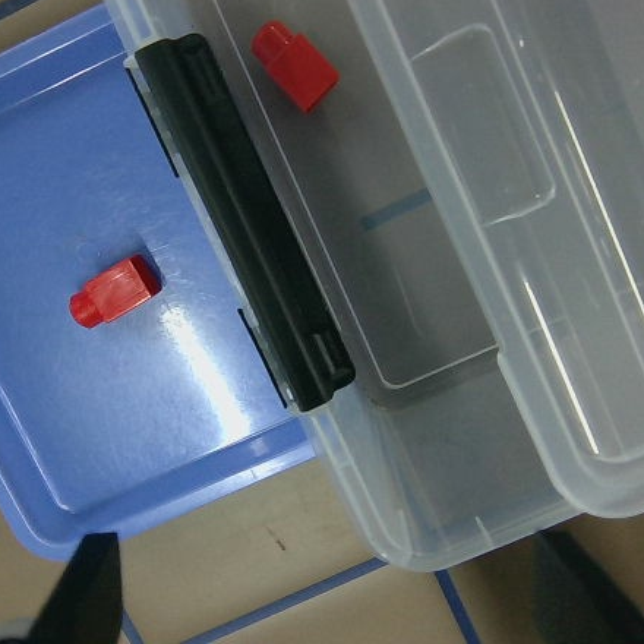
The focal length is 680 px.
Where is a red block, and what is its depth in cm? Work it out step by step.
Pixel: (129, 284)
Endpoints: (73, 317), (151, 270)
Span in the image = √((151 - 73)² + (317 - 270)²) = 91 px
True span ≈ 6.2 cm
Depth = focal length · true span / span in the image = 680 · 6.2 / 91 = 46.3 cm
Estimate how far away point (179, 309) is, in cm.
48.7
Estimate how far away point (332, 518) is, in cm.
51.1
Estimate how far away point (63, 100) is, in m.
0.463
